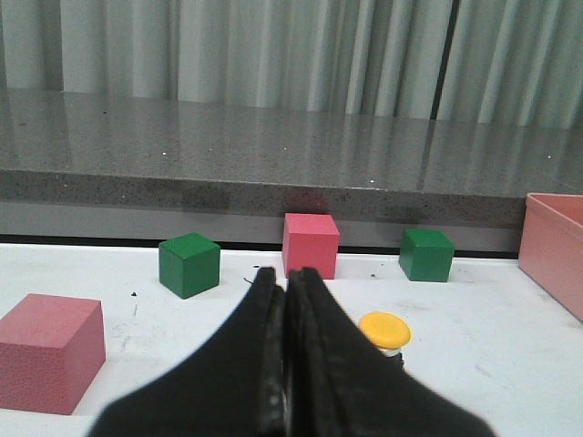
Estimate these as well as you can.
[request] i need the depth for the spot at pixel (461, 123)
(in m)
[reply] 1.182 metres
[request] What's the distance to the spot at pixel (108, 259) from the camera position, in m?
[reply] 0.539 metres
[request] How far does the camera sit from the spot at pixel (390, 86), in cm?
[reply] 118.7 centimetres
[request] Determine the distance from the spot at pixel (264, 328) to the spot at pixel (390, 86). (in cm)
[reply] 118.3 centimetres
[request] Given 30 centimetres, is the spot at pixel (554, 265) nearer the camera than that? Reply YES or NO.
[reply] NO
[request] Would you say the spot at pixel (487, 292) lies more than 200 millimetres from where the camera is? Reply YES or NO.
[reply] YES
